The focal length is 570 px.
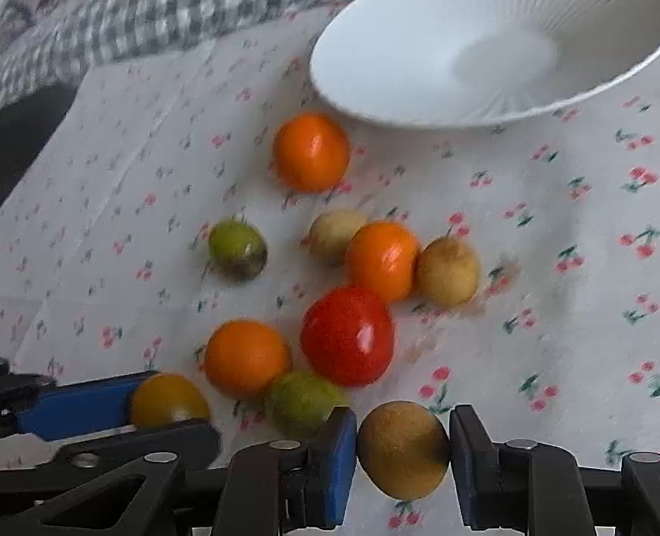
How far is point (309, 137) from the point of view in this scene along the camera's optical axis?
0.286 m

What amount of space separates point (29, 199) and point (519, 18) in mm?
441

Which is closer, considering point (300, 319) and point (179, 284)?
point (300, 319)

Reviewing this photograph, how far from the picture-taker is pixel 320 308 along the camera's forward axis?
220 mm

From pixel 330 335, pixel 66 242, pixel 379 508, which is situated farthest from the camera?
pixel 66 242

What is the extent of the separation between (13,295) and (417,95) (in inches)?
12.75

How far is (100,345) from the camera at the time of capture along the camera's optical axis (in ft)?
1.014

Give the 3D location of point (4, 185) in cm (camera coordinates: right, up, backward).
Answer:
(-56.9, 14.3, -87.1)

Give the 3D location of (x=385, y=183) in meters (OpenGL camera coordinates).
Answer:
(0.028, 0.043, -0.291)

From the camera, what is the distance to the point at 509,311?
0.214 m

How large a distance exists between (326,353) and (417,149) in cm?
13.6

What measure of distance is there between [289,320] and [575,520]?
19.9 centimetres

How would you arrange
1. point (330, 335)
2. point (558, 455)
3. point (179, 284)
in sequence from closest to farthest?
point (558, 455)
point (330, 335)
point (179, 284)

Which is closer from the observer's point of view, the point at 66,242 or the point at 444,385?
the point at 444,385

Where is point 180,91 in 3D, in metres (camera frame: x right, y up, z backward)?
(-0.135, 0.155, -0.477)

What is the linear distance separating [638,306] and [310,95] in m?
0.260

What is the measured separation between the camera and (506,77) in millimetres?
302

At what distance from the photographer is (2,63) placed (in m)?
0.755

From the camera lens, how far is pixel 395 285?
8.87 inches

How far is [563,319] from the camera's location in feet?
0.656

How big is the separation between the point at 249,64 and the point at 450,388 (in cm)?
34.3

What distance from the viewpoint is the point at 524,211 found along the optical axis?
0.242 m

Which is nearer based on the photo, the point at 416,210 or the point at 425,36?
the point at 416,210
